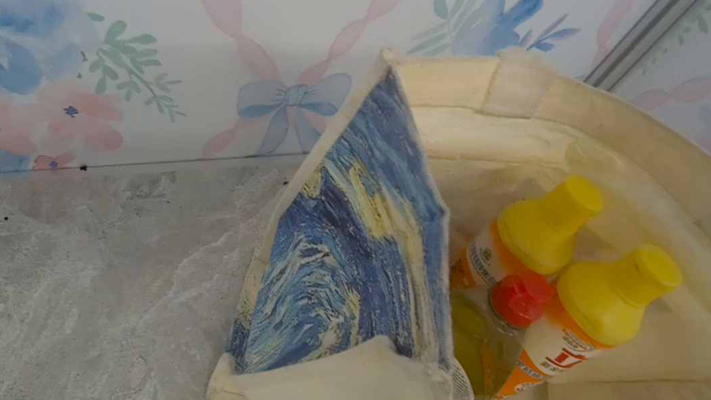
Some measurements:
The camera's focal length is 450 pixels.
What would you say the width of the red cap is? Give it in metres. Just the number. 0.034
